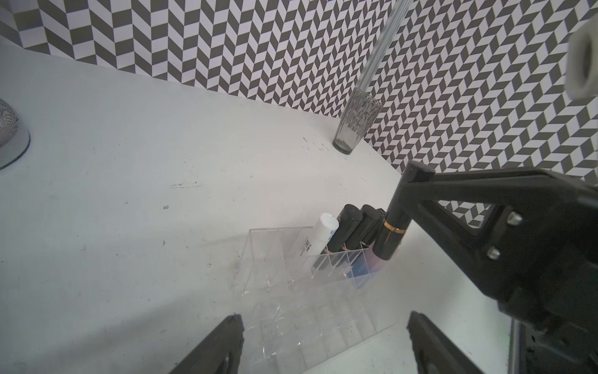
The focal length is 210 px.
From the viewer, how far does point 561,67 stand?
451 millimetres

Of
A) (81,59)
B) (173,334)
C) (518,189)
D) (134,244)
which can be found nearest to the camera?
(518,189)

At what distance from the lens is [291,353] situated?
0.191 m

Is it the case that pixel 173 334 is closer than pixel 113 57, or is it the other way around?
pixel 173 334

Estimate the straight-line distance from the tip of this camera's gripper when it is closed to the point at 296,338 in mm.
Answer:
131

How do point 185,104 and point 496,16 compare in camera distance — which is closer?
point 185,104

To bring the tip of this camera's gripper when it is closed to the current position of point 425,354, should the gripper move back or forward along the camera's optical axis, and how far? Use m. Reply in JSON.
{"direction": "back", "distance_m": 0.021}

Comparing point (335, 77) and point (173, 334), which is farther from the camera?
point (335, 77)

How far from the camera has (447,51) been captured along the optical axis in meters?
0.586

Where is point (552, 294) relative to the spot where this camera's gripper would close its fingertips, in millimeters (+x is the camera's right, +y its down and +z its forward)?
(111, -9, 3)

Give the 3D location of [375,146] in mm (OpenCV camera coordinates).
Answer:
(215, -188, 770)

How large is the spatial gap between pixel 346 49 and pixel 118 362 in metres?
0.764

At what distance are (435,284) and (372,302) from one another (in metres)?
0.160

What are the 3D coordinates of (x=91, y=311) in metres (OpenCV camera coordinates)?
(-0.166, 0.076, 0.153)

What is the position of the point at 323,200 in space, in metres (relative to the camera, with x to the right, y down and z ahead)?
(0.011, 0.000, 0.382)

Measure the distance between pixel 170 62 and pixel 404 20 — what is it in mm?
661

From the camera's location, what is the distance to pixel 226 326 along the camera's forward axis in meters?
0.081

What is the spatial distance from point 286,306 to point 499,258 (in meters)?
0.184

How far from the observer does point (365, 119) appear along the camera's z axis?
20.38 inches

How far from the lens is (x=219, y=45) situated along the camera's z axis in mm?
450

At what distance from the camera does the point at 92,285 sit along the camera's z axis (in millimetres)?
163

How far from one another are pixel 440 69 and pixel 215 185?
676mm

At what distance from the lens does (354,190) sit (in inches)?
18.38

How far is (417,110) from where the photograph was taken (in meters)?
0.661

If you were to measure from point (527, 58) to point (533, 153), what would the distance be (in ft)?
0.672

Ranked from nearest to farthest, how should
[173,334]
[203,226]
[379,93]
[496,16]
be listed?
1. [173,334]
2. [203,226]
3. [496,16]
4. [379,93]

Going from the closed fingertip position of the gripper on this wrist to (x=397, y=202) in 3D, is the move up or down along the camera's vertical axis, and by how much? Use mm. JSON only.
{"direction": "up", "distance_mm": 49}
